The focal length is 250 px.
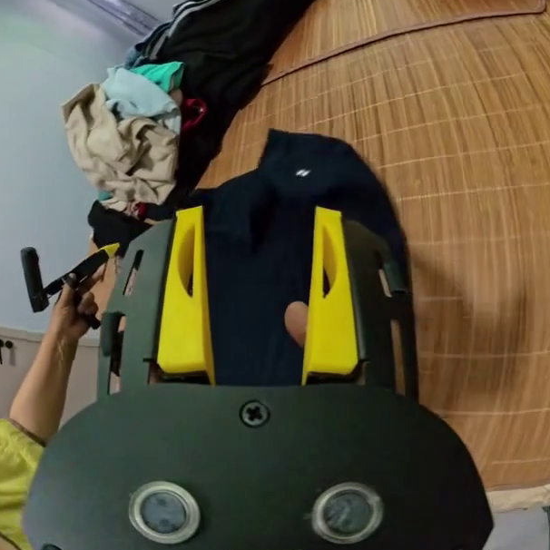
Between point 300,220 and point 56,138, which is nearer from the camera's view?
point 300,220

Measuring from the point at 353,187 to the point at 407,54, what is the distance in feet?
1.00

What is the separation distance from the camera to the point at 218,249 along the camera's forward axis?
53.9 cm

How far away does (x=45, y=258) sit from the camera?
4.645ft

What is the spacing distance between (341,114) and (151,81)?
513 millimetres

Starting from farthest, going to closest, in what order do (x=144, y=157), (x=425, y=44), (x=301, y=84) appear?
1. (x=144, y=157)
2. (x=301, y=84)
3. (x=425, y=44)

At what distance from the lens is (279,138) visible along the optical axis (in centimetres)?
37.8

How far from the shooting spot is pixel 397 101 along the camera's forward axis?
1.071ft

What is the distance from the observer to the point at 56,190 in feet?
4.57

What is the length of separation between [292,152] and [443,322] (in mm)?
322

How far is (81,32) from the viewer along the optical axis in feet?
3.54

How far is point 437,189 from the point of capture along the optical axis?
296 millimetres

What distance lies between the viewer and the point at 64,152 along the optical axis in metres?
1.37

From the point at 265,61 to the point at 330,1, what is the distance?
0.27 m

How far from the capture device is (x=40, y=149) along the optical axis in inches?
47.67

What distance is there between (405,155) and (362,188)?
0.10 metres

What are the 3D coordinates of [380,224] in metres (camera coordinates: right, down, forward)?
(0.144, -0.063, 0.320)

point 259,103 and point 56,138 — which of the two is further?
point 56,138

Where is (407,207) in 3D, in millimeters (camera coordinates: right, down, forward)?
(190, -87, 321)

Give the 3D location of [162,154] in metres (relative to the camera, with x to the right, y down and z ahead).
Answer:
(-0.293, -0.300, 0.554)

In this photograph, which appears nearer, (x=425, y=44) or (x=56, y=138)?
(x=425, y=44)

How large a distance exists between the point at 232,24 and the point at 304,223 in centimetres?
59.1

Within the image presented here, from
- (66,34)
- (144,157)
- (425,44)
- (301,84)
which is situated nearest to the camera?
(425,44)
